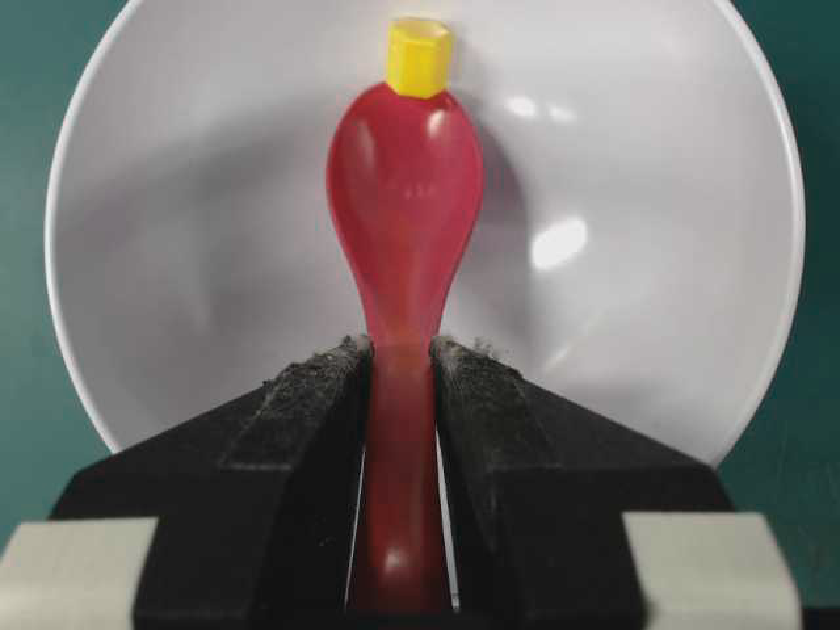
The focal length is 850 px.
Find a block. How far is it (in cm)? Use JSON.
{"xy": [418, 55], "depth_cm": 19.0}
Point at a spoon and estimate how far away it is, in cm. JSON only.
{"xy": [404, 197], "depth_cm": 18.3}
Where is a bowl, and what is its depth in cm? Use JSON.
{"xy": [198, 197], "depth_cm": 20.4}
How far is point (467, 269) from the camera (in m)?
0.219
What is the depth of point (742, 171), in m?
0.174
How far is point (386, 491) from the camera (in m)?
0.149
